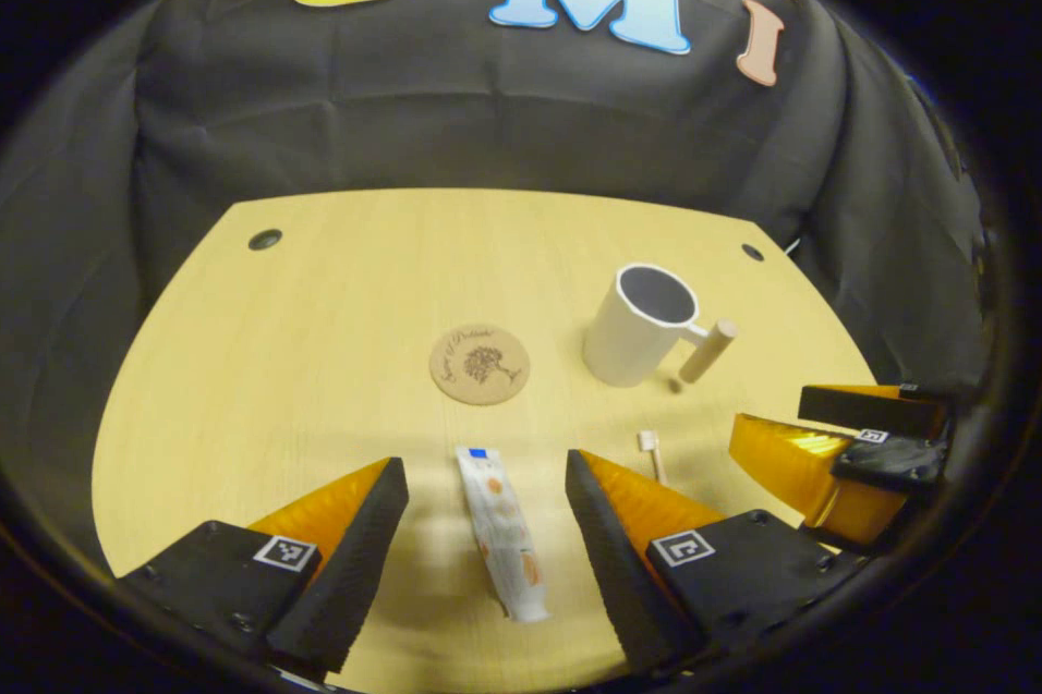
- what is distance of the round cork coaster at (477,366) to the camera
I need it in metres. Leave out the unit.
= 0.34
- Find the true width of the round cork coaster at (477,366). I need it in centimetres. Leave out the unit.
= 10
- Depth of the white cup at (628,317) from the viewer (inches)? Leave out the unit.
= 11
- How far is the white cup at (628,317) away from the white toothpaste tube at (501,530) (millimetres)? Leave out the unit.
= 219
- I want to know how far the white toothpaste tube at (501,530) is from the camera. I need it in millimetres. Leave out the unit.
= 213
